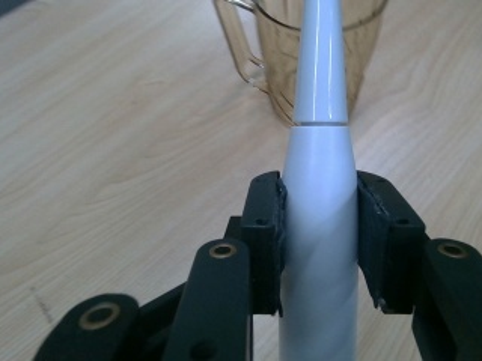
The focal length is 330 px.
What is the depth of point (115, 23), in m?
0.316
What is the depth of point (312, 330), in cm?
9.0
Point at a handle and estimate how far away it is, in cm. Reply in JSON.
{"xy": [250, 66], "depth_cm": 26.9}
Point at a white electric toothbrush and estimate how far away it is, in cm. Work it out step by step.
Location: (317, 325)
Edges: (283, 180), (356, 180)
Span in the image = 356 - 283 = 73 px
Real span: about 2.1 cm
Distance from the camera = focal length * real span / span in the image = 330 * 2.1 / 73 = 9.5 cm
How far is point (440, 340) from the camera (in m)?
0.063
